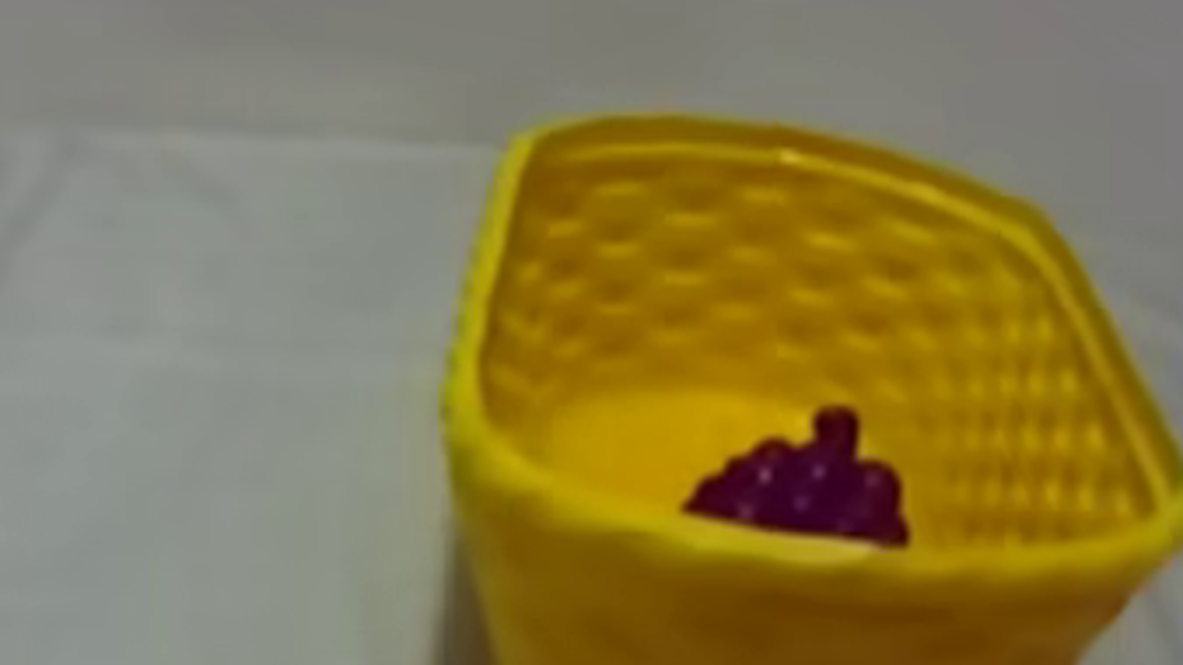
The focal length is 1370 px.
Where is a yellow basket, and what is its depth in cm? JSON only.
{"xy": [740, 274], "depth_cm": 46.8}
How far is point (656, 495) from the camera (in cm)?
44.9
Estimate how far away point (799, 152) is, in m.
0.444
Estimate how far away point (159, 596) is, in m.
0.385
